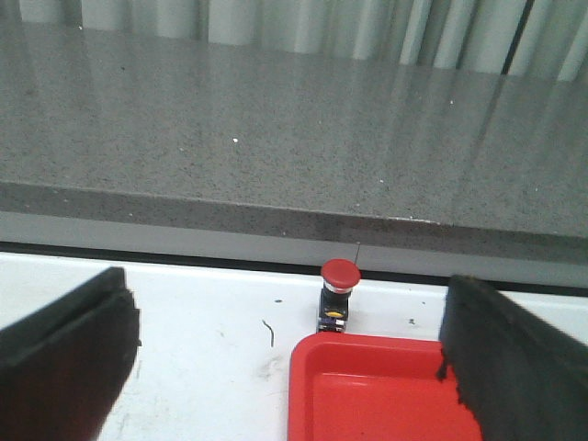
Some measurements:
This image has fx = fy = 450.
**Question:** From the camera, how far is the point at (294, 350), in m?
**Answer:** About 0.412 metres.

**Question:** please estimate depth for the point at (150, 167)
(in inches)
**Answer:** Roughly 21.0 inches from the viewpoint.

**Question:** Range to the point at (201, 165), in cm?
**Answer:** Close to 54.7 centimetres.

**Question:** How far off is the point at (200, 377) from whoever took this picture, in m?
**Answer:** Estimated at 0.415 metres.

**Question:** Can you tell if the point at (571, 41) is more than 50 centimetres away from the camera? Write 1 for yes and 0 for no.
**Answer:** 1

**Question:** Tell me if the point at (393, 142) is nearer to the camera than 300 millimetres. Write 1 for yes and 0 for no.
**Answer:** 0

